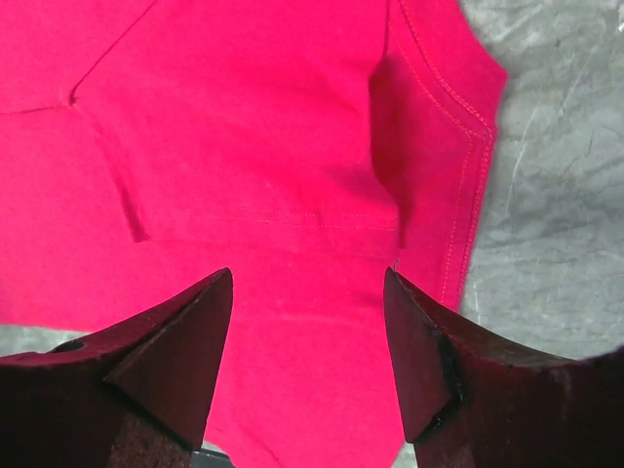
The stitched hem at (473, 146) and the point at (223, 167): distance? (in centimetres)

13.3 centimetres

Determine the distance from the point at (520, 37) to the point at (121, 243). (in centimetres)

27.1 centimetres

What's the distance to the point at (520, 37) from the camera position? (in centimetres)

15.5 centimetres

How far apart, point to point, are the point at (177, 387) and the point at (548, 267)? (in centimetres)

16.9 centimetres

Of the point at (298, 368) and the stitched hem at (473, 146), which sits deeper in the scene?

the point at (298, 368)

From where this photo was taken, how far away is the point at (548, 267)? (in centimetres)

18.1 centimetres

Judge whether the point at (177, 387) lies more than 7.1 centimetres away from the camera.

yep

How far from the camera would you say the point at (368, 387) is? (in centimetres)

24.2 centimetres

